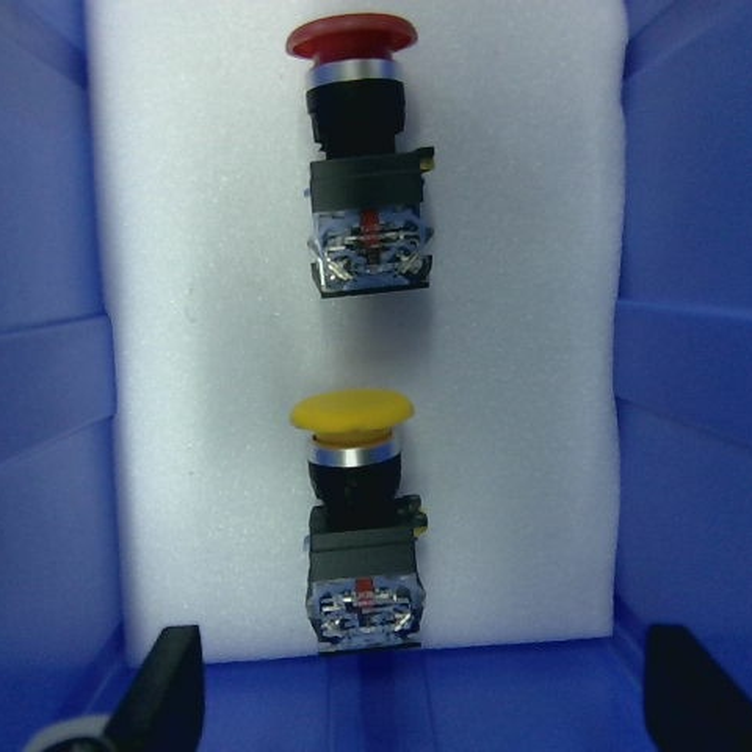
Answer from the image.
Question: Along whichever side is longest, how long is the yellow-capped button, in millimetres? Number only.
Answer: 38

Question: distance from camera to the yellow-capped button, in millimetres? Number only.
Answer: 222

